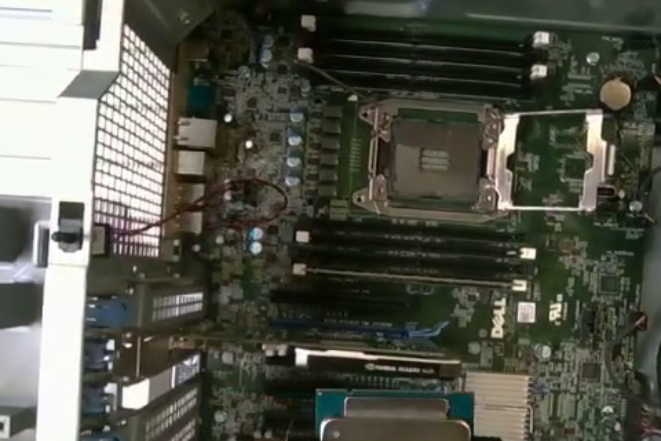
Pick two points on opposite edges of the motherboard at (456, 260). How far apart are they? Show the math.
Physical size ≈ 29.5 cm
Edges: (195, 251), (641, 268)
Size in pixels = √((641 − 195)² + (268 − 251)²) = 446 px
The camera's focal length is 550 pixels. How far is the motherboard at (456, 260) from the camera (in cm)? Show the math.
Depth = focal length × physical size / size in pixels = 550 × 29.5 / 446 = 36.4 cm
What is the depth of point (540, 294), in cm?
36.0
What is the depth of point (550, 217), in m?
0.36
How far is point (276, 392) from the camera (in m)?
0.36
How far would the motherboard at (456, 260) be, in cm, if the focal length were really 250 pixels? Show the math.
Depth = focal length × physical size / size in pixels = 250 × 29.5 / 446 = 16.5 cm
